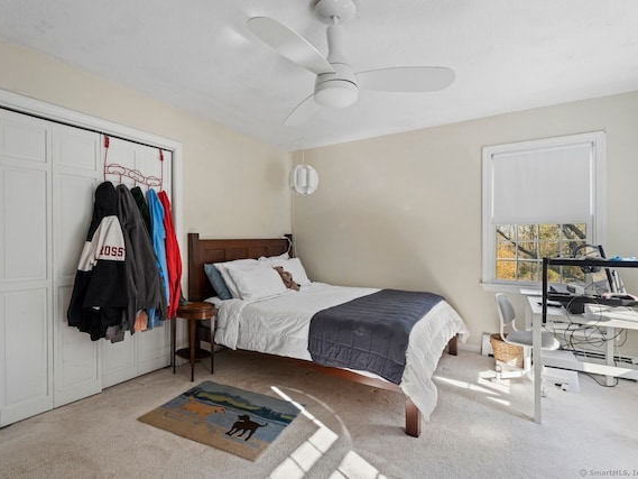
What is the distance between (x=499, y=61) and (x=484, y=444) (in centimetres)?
255

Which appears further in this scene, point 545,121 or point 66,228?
point 545,121

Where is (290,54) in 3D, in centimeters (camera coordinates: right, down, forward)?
(-15, -96, 167)

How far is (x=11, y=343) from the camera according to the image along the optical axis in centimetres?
211

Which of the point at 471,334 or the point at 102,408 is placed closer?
the point at 102,408

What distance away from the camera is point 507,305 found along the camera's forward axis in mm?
2829

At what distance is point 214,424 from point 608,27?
350 centimetres

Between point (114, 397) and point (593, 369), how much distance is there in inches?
133

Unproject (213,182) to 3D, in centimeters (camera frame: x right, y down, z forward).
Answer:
(-117, -63, 355)

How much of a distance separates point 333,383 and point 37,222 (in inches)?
100

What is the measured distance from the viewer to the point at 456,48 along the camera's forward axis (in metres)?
2.18

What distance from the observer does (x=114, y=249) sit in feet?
7.84

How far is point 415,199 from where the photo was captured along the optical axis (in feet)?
12.5

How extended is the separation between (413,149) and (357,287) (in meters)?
1.78

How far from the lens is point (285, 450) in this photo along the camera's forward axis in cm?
188

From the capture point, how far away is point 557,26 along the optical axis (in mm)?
1951

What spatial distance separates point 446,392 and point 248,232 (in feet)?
8.94

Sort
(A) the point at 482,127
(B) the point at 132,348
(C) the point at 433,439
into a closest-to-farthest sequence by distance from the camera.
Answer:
(C) the point at 433,439 < (B) the point at 132,348 < (A) the point at 482,127

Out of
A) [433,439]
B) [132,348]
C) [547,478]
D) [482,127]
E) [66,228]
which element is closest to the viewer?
[547,478]

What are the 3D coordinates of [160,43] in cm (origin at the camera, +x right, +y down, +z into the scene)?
(-104, -129, 210)

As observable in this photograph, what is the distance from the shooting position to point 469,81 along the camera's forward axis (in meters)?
2.63

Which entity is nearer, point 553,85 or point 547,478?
point 547,478

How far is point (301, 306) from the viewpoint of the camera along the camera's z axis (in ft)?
9.13
